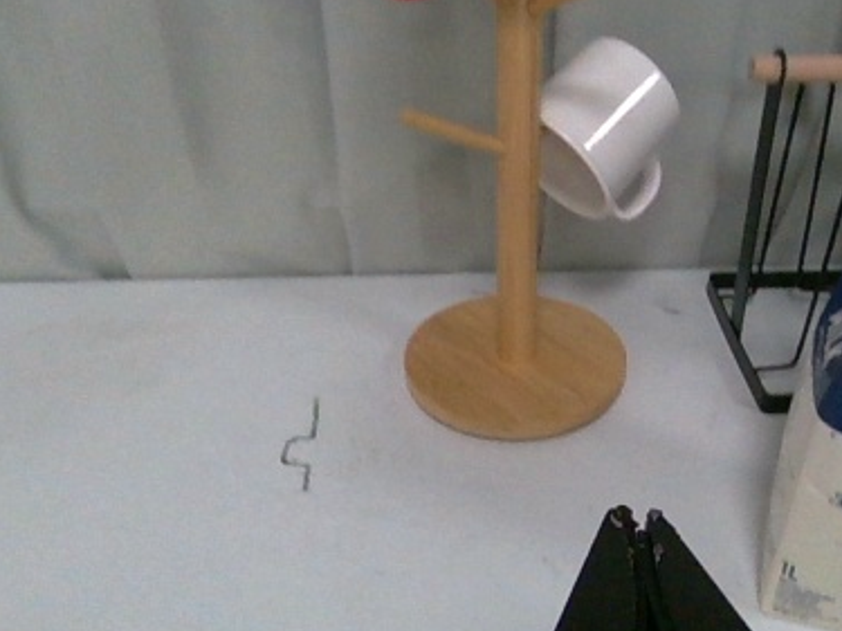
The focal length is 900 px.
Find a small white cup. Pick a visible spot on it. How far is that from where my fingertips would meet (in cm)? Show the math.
Where the fingertips would meet: pixel (617, 516), depth ~ 10.2 cm
Small white cup: pixel (609, 106), depth ~ 44.4 cm
Forward = object depth - fingertip depth = 44.4 - 10.2 = 34.2 cm
Right of the fingertips ~ 2.6 cm
Down from the fingertips ~ -13.1 cm
Straight-line distance = sqrt(forward**2 + right**2 + down**2) = sqrt(34.2**2 + 2.6**2 + (-13.1)**2) = 36.7 cm
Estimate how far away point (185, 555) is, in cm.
40.1
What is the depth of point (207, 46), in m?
0.478
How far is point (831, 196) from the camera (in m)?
0.564
